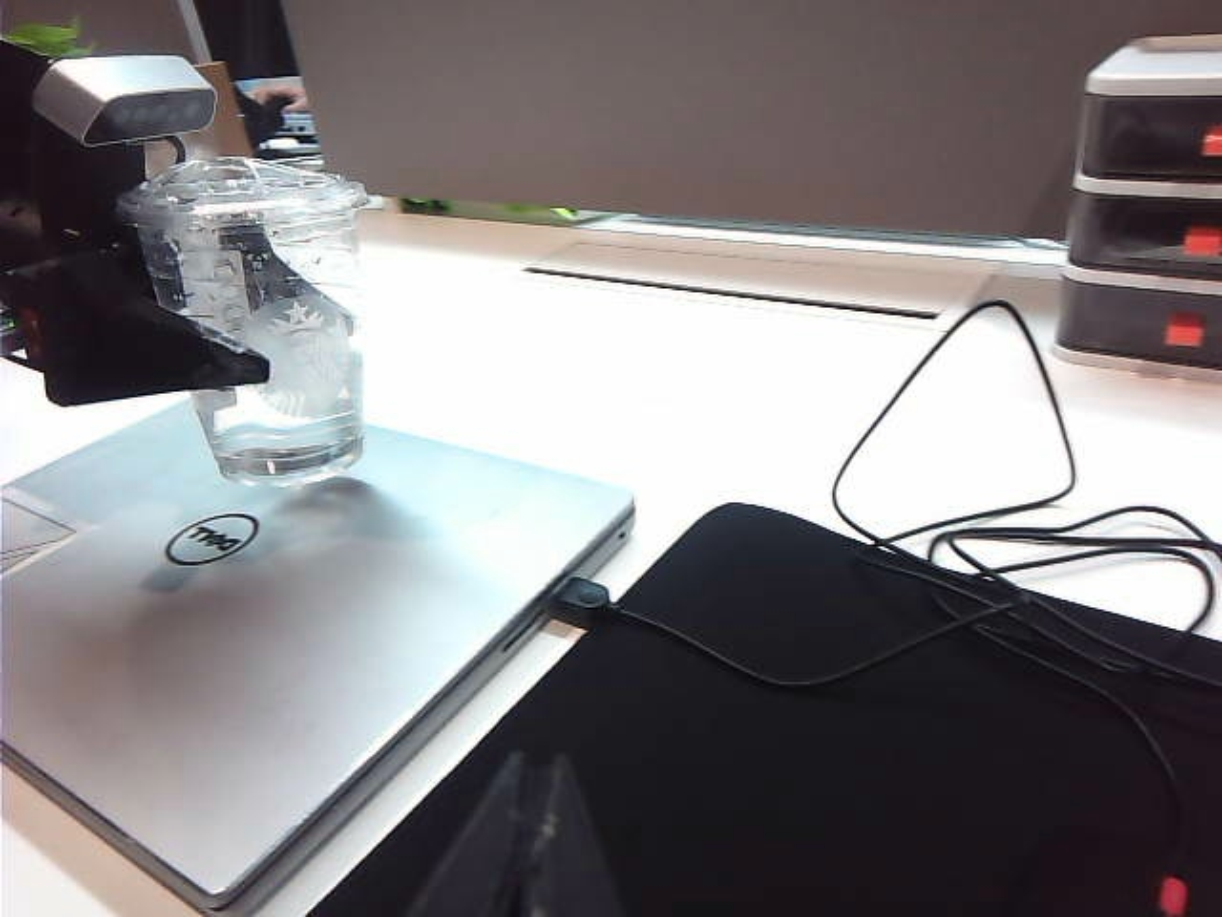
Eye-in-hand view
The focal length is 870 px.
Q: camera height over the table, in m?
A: 0.234 m
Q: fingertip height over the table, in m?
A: 0.156 m
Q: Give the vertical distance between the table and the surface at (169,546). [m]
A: 0.024 m
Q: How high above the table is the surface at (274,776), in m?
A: 0.023 m
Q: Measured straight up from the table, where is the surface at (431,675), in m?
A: 0.023 m
